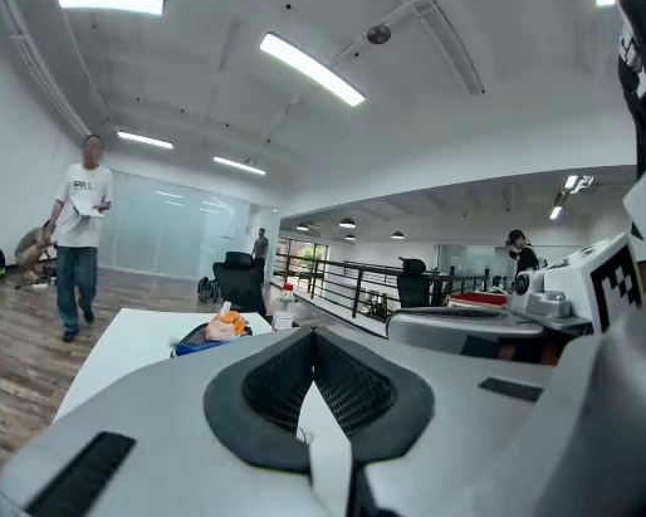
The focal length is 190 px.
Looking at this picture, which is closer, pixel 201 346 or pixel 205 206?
pixel 201 346

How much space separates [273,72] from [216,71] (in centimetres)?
97.2

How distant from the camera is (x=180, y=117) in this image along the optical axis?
2901 millimetres

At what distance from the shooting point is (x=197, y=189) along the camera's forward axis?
13.605 feet

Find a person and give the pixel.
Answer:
(79, 234)

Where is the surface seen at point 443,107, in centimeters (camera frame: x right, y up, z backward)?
(178.8, 211.7, -199.1)

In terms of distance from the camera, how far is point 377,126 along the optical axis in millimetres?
2921

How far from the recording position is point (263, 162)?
4867 mm

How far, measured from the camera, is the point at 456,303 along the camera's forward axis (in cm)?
206.7

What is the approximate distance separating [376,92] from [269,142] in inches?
110.50

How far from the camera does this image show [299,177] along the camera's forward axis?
4.91 metres

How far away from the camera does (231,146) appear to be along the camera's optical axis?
414.2 centimetres

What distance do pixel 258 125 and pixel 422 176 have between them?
11.624 ft

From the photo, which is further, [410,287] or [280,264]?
[280,264]

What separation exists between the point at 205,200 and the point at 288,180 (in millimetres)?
2488

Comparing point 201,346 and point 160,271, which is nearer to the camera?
point 201,346

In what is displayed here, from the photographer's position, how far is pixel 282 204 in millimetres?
5614

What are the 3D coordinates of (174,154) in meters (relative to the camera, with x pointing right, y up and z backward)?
(-3.875, 2.624, -3.649)
